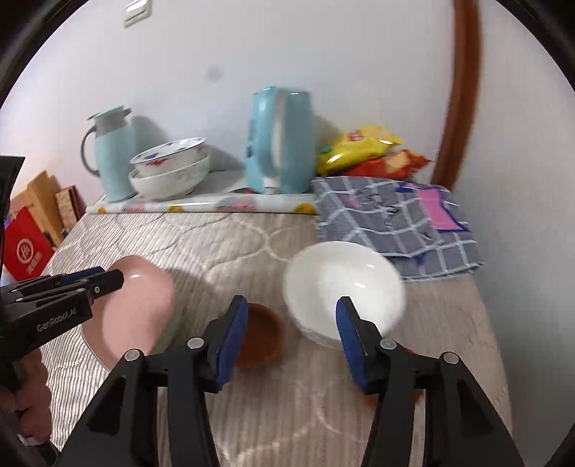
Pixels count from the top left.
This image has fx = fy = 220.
Input: What's the range from the camera to the white bowl at x=341, y=287?
(a) 82 mm (b) 144 mm (c) 254 mm (d) 447 mm
Output: c
Input: What's the range from the camera to the surface at x=368, y=381?
(a) 135 mm (b) 62 mm (c) 297 mm
Output: b
Input: What's the range from the camera to the pink plate at x=140, y=305?
(a) 237 mm (b) 1452 mm (c) 433 mm (d) 793 mm
Output: a
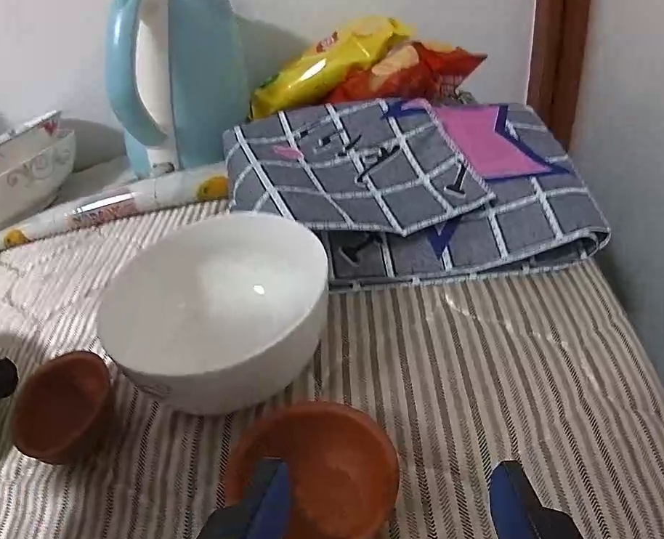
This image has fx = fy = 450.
Input: What's the range from the camera to the surface at x=193, y=114?
(a) 87 mm (b) 40 mm (c) 187 mm (d) 405 mm
Output: d
Input: What's the range from the camera to the white bowl at x=216, y=311?
(a) 135 mm (b) 261 mm
Output: b
Input: What's the range from the camera to the surface at x=136, y=330?
(a) 465 mm (b) 52 mm (c) 224 mm (d) 108 mm
Output: c
